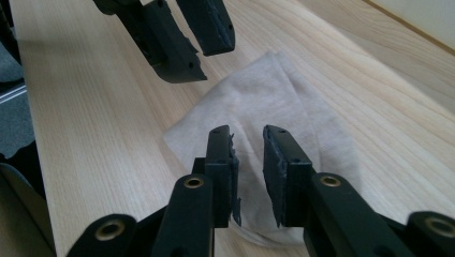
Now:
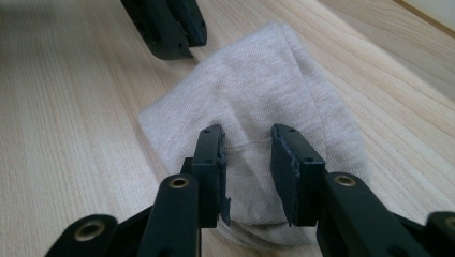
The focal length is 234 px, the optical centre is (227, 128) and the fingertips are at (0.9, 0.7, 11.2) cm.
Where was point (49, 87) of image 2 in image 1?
[89, 106]
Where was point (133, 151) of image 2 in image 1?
[170, 163]
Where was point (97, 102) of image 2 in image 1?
[133, 119]
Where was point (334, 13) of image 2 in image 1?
[341, 32]
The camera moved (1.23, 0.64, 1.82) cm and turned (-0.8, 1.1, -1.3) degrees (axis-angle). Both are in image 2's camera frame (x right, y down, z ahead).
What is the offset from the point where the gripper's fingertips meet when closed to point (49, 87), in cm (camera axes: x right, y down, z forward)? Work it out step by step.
In image 1: (89, 106)
Lens distortion: small
Corrected for the turn = (89, 106) rotated by (0.8, -1.1, 1.3) degrees = (83, 99)
Parallax in x = 83 - 49 = 34 px
Pixels from centre = 83 - 227 = -144 px
Depth = (focal length * move right - pixels from centre * move ahead) / parallax = (234 * 1.23 - (-144) * 1.82) / 34 = (287.82 - (-262.08)) / 34 = 549.9 / 34 = 16.2 cm
Right of the camera = (x - centre x) * depth / focal length = (49 - 227) * 16.2 / 234 = -12.3 cm
Down from the camera = (y - centre y) * depth / focal length = (87 - 128) * 16.2 / 234 = -2.8 cm
Offset = (right, down, depth) - fingertips = (-12.3, -2.8, 16.2) - (0.9, 0.7, 11.2) = (-13.2, -3.5, 5.0) cm
Would closing now pinch that exact spot? no
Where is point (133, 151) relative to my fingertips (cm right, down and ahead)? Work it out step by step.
In image 1: (170, 163)
Lens distortion: small
Corrected for the turn = (170, 163) rotated by (0.8, -1.1, 1.3) degrees = (165, 158)
Parallax in x = 165 - 133 = 32 px
Pixels from centre = 165 - 227 = -62 px
Depth = (focal length * move right - pixels from centre * move ahead) / parallax = (234 * 1.23 - (-62) * 1.82) / 32 = (287.82 - (-112.84)) / 32 = 400.66 / 32 = 12.5 cm
Right of the camera = (x - centre x) * depth / focal length = (133 - 227) * 12.5 / 234 = -5.0 cm
Down from the camera = (y - centre y) * depth / focal length = (151 - 128) * 12.5 / 234 = 1.2 cm
Offset = (right, down, depth) - fingertips = (-5.0, 1.2, 12.5) - (0.9, 0.7, 11.2) = (-5.9, 0.5, 1.3) cm
Would closing now pinch that exact spot? no
